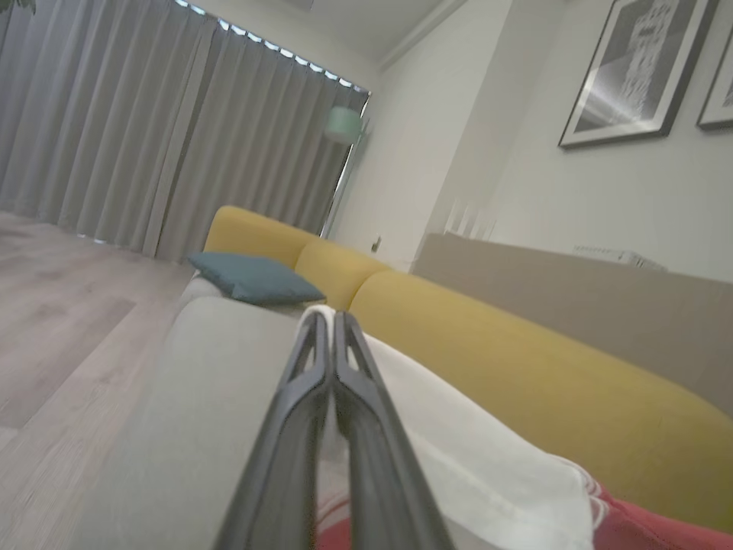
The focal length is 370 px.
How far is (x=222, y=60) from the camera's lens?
311.5 cm

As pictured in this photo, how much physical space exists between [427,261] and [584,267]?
0.789 meters

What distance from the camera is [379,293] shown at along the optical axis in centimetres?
134.6

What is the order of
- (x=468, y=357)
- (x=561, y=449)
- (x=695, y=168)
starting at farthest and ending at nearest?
(x=695, y=168) > (x=468, y=357) > (x=561, y=449)

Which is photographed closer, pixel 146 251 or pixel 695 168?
pixel 695 168

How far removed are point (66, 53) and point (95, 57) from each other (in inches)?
8.23

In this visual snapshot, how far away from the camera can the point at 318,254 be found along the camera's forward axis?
7.158 feet

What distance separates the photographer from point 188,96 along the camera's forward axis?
3.060 metres

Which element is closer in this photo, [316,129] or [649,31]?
[649,31]

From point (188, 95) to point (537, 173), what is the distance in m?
2.836

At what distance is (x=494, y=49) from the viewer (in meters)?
1.785

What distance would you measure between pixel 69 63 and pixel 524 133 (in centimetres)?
337.2

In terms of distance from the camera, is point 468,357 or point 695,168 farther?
point 695,168

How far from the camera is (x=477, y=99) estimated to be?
5.890 feet

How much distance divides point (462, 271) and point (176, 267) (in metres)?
2.520

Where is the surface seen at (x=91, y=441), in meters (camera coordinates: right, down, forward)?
(-0.705, 0.429, 0.857)

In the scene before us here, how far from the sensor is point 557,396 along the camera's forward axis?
622 millimetres

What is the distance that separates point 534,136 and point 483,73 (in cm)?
37.5

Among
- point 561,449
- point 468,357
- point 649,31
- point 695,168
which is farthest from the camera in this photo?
point 649,31

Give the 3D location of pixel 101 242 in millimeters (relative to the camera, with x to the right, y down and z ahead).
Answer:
(-2224, -280, 2919)

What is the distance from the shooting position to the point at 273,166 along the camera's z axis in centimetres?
339.9

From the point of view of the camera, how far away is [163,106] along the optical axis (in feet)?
9.869

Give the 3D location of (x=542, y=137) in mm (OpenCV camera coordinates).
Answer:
(767, -604, 1730)
